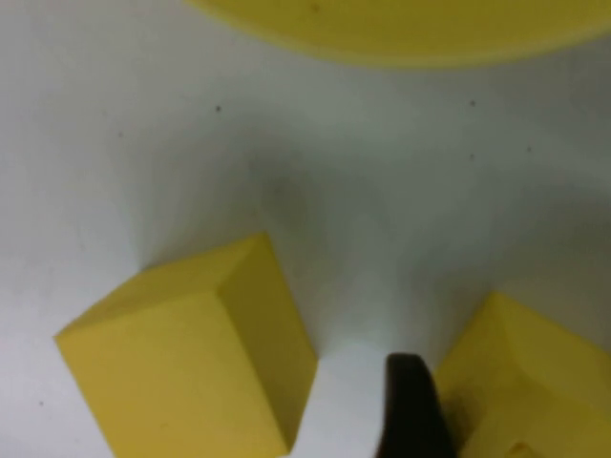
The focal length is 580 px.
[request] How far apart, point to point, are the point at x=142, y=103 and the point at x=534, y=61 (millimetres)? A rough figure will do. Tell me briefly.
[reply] Looks like 87 mm.
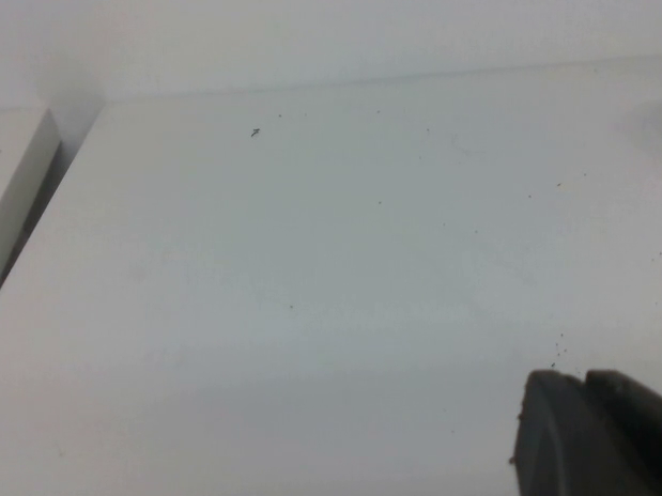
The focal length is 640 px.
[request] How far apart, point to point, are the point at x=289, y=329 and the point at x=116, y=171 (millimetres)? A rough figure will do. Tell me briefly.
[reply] Looks like 221 mm.
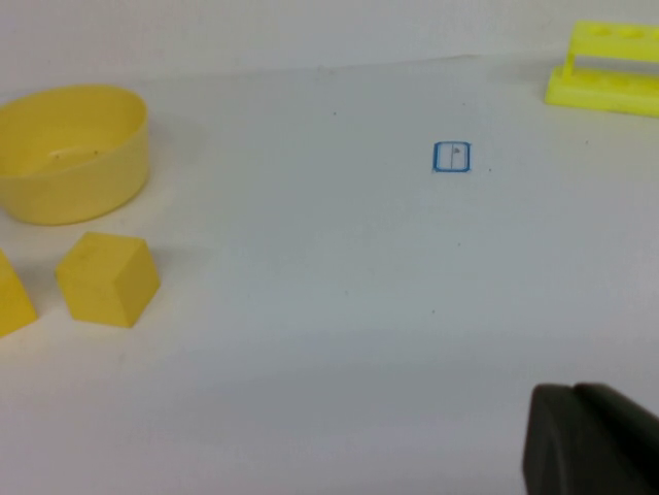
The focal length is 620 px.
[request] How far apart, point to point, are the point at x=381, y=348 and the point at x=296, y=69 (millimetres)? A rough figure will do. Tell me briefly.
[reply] Looks like 354 mm.
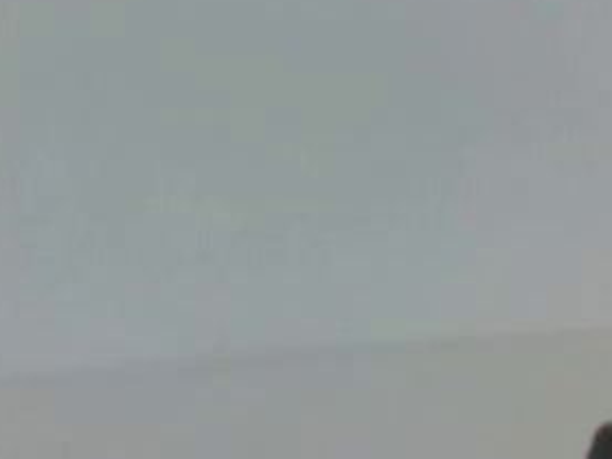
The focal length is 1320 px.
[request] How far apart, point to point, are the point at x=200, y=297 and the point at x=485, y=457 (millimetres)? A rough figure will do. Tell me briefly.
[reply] Looks like 141 mm.
